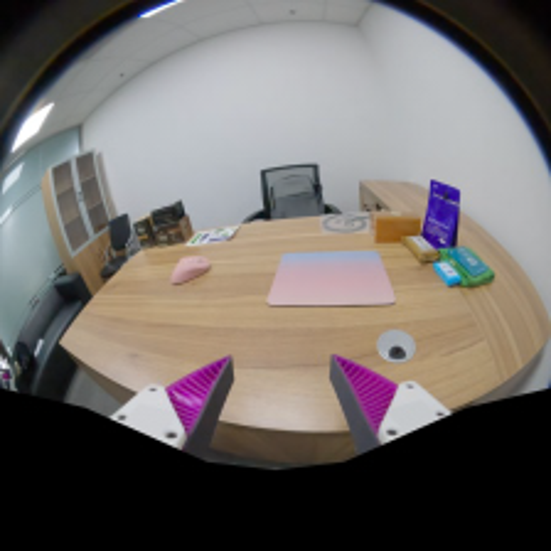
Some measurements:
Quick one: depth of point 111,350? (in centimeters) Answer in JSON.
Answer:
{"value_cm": 36.3}
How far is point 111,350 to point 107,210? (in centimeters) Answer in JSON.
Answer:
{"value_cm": 257.4}
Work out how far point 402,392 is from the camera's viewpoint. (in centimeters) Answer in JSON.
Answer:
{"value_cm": 8.5}
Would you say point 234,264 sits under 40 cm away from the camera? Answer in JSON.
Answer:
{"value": false}
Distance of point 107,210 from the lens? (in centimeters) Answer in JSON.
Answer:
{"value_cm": 197.2}
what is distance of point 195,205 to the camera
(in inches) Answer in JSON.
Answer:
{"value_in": 80.4}
